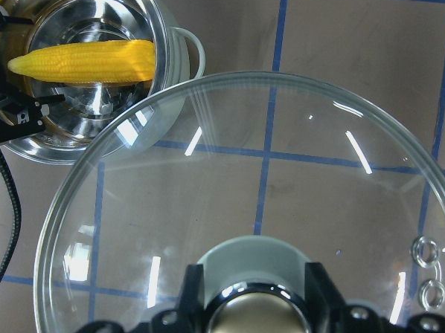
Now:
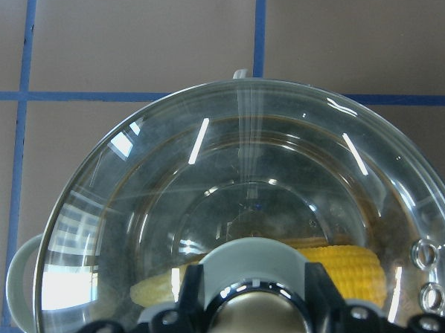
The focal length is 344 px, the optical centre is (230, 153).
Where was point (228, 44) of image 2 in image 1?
out of view
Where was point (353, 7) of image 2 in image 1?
out of view
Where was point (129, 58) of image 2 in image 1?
out of view
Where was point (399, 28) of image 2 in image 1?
out of view
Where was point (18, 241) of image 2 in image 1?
out of view
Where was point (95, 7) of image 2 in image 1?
out of view
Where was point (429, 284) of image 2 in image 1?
moved
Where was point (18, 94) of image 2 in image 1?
out of view
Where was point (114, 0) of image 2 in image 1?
out of view
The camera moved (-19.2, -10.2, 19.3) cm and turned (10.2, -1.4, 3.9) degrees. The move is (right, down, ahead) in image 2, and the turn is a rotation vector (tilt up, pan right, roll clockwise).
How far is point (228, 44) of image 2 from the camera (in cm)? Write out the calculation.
Match in image 1: out of view, so can't triangulate
Depth by eye ≈ 34.4 cm
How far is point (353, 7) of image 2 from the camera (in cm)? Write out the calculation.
Match in image 1: out of view, so can't triangulate
Depth by eye ≈ 33.7 cm
